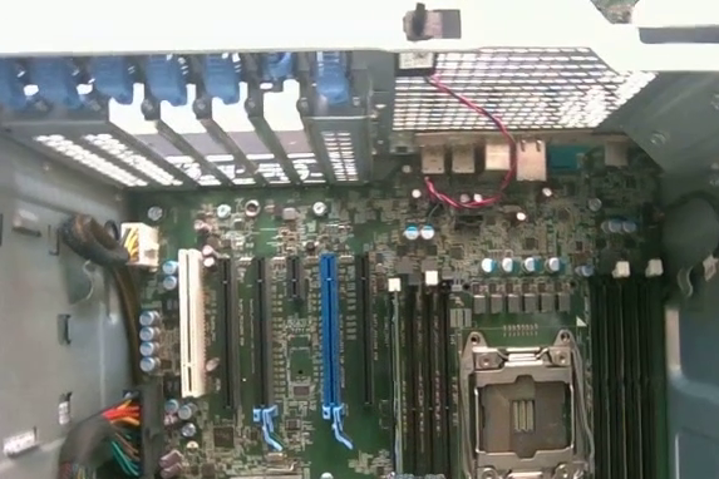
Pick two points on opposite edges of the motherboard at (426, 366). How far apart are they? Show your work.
Real size ≈ 31.4 cm
Endpoints: (154, 376), (657, 359)
Apparent size = sqrt((657 - 154)^2 + (376 - 359)^2) = 503 px
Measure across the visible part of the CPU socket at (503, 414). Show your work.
Real size ≈ 7.2 cm
Endpoints: (461, 416), (575, 412)
Apparent size = sqrt((575 - 461)^2 + (416 - 412)^2) = 114 px
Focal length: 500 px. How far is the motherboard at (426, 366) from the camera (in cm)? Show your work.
Distance from the camera = focal length * real size / apparent size = 500 * 31.4 / 503 = 31.2 cm
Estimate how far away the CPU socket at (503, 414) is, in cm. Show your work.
Distance from the camera = focal length * real size / apparent size = 500 * 7.2 / 114 = 31.6 cm
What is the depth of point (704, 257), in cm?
27.4
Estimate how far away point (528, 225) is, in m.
0.311
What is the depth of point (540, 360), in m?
0.303
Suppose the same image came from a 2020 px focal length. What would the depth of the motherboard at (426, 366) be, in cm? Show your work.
Distance from the camera = focal length * real size / apparent size = 2020 * 31.4 / 503 = 126.1 cm
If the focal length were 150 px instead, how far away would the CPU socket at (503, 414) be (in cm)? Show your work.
Distance from the camera = focal length * real size / apparent size = 150 * 7.2 / 114 = 9.5 cm
